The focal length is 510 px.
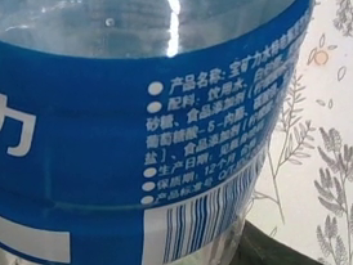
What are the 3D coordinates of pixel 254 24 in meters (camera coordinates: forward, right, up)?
(0.068, 0.010, 0.014)

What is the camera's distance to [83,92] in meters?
0.06

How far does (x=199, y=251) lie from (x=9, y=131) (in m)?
0.04

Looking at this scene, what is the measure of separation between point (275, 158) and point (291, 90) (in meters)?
0.04

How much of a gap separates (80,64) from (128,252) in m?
0.03

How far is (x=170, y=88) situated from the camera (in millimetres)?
62

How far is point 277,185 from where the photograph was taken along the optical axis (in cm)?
29.1

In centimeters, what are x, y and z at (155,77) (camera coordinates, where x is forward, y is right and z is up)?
(6.1, -0.3, 0.6)

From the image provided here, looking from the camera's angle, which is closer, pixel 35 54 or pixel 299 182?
pixel 35 54

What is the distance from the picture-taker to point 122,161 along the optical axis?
0.07m

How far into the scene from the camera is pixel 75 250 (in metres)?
0.08

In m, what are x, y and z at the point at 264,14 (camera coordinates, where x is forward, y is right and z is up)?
(0.070, 0.011, 0.016)

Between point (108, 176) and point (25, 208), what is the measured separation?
0.01 m

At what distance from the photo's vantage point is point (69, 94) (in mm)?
61

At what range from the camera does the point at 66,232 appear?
74mm

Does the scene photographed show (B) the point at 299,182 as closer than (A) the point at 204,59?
No

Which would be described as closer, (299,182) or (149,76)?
(149,76)

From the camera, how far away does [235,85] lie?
6.7 cm

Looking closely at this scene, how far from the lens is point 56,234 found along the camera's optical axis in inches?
2.94

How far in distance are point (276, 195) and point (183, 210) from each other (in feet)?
0.73
